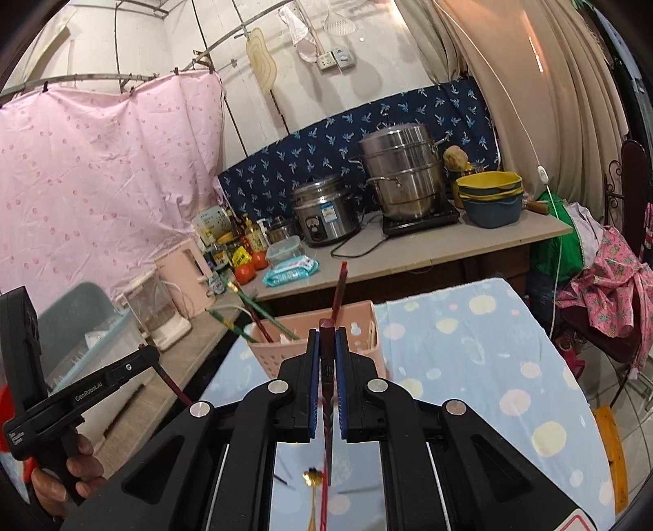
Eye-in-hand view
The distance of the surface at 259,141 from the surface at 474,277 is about 1.254 m.
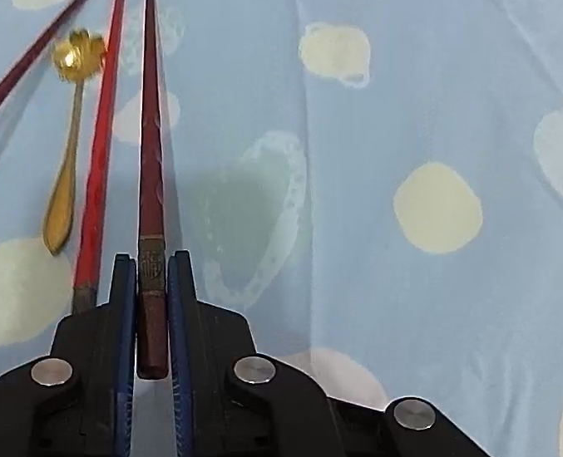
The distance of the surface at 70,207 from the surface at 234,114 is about 0.076 m.
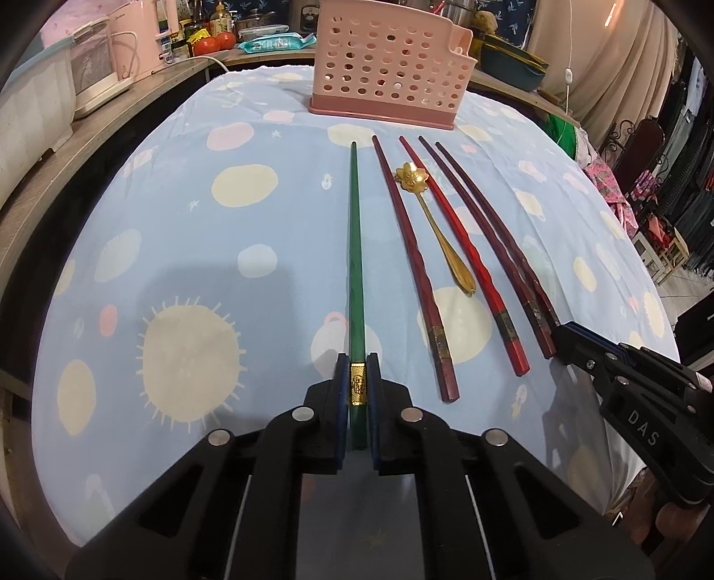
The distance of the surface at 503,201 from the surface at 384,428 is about 0.223 m.
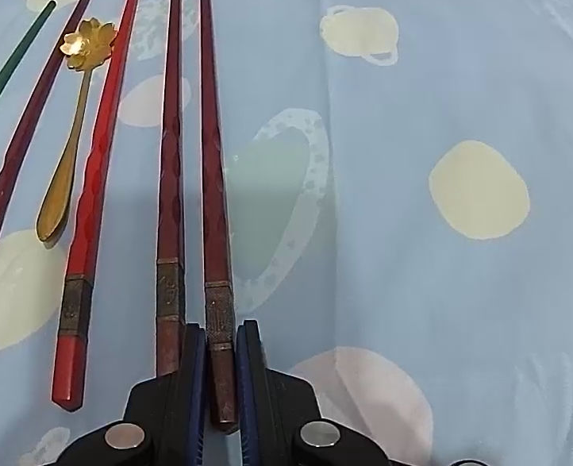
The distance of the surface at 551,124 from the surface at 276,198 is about 0.105 m.
